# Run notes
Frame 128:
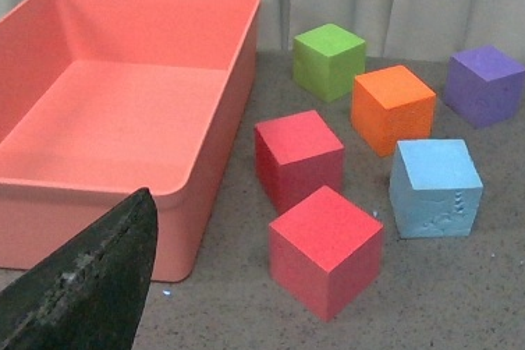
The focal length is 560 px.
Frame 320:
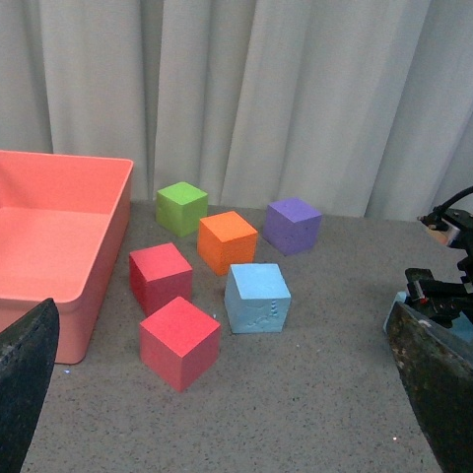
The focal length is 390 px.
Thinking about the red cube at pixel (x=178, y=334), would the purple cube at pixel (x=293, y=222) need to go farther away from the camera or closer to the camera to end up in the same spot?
closer
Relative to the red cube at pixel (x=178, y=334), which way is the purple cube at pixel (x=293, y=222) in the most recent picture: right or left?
right
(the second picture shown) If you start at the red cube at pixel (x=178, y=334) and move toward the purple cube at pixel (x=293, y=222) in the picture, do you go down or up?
up
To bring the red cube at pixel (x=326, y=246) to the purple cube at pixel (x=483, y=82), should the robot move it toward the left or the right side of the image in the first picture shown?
right
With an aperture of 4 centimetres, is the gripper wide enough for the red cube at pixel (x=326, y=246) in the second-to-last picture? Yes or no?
no
